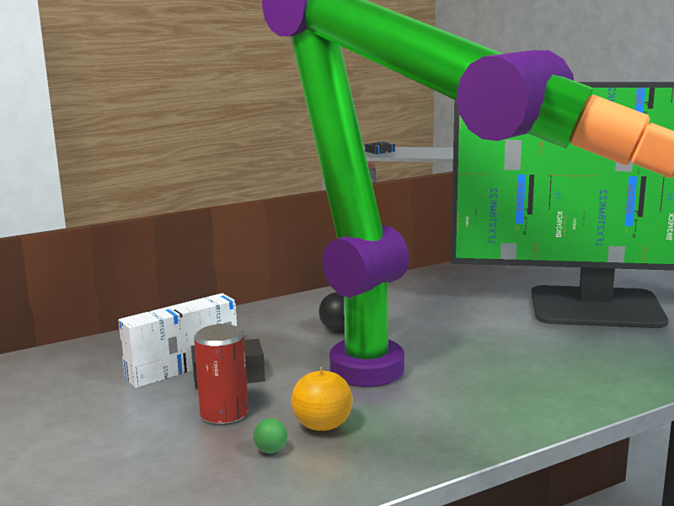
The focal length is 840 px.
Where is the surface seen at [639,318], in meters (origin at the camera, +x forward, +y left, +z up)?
(1.416, -0.513, -0.111)

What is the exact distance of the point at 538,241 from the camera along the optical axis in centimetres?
146.6

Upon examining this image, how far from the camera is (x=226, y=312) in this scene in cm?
129.0

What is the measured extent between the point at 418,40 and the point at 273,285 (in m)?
0.89

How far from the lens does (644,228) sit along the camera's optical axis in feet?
4.69

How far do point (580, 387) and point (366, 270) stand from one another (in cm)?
35.7

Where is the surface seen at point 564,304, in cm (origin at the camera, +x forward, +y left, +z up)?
(148.2, -40.3, -9.2)

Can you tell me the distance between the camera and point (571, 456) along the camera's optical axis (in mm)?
1077

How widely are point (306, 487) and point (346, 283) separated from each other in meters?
0.31

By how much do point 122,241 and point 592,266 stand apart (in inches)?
33.87

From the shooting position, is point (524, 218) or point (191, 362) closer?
point (191, 362)

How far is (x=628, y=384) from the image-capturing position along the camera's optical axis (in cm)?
120.9

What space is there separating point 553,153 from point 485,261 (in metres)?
0.22

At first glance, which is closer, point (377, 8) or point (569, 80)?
point (569, 80)

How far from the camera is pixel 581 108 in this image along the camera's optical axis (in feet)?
2.72

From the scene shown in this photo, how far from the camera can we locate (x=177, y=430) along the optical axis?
3.638 ft

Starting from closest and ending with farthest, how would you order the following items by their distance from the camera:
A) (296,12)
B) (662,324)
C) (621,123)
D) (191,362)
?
(621,123) < (296,12) < (191,362) < (662,324)

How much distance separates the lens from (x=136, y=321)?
1.22 metres

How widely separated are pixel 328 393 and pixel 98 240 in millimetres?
679

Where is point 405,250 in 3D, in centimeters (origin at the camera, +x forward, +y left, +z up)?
(121.0, -9.9, 0.3)

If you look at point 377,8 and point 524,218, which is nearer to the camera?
point 377,8

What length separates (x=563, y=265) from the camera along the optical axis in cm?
147.3

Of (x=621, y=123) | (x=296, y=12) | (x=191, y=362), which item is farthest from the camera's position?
(x=191, y=362)
